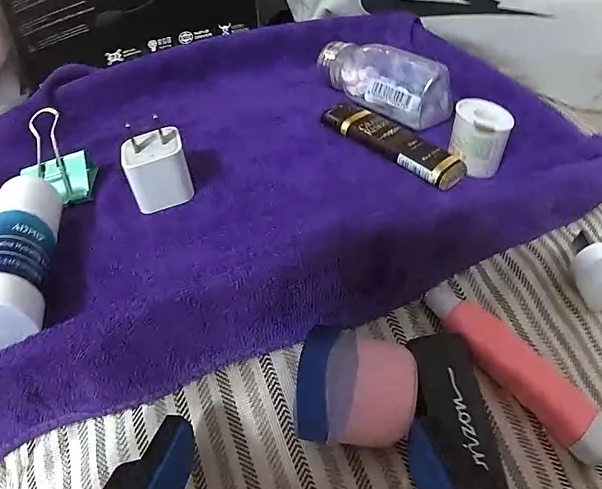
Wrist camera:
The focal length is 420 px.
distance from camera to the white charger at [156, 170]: 17.2cm
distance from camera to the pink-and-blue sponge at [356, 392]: 11.1cm
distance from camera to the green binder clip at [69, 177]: 19.3cm
